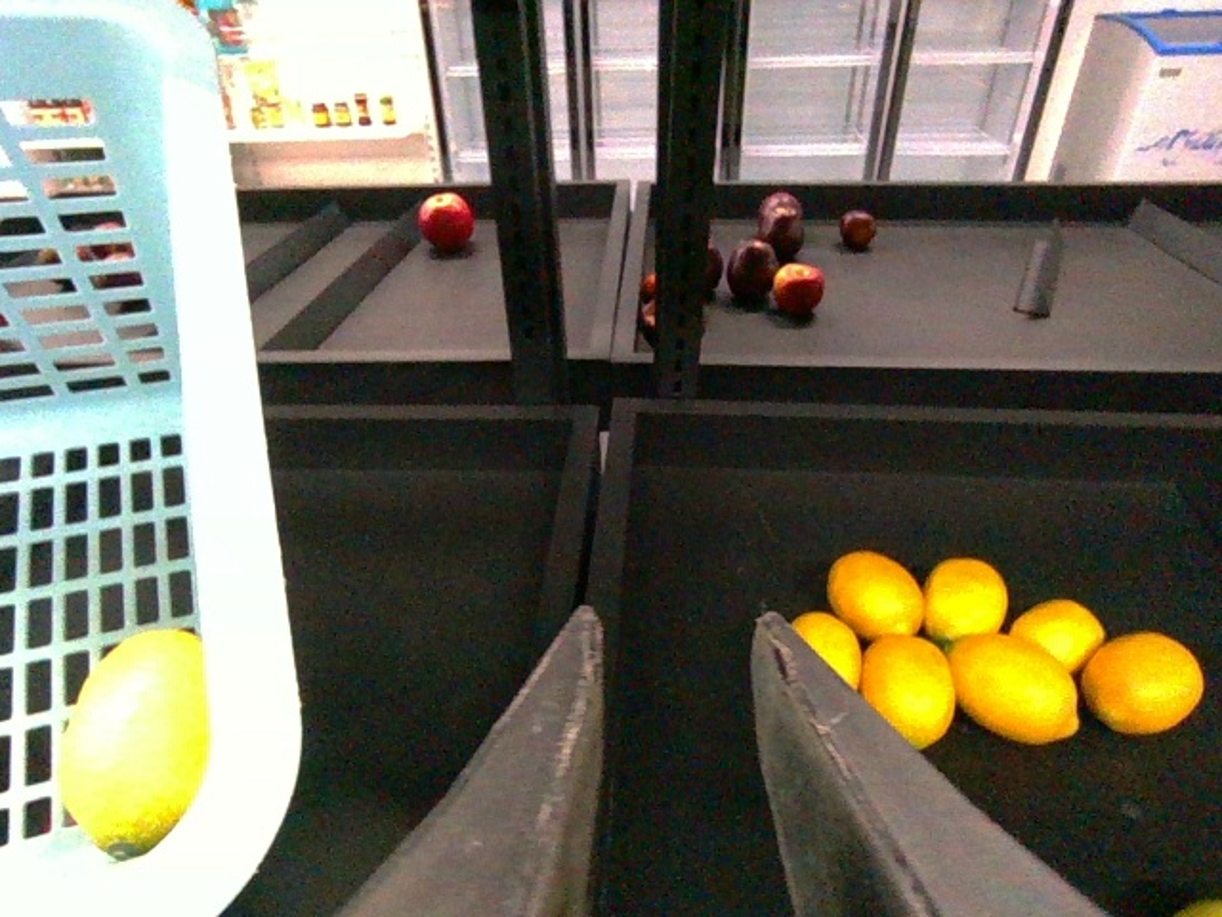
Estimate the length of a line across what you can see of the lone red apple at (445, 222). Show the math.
Actual span ~ 10.7 cm
Endpoints: (445, 193), (445, 255)
Span in pixels = 255 - 193 = 62 px
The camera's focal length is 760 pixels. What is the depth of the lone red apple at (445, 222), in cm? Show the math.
Distance from the camera = focal length * actual span / span in pixels = 760 * 10.7 / 62 = 131.2 cm
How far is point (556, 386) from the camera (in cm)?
83.8
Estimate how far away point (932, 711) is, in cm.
52.5
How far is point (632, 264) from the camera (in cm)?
124.7
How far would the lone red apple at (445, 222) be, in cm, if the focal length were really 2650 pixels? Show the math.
Distance from the camera = focal length * actual span / span in pixels = 2650 * 10.7 / 62 = 457.3 cm
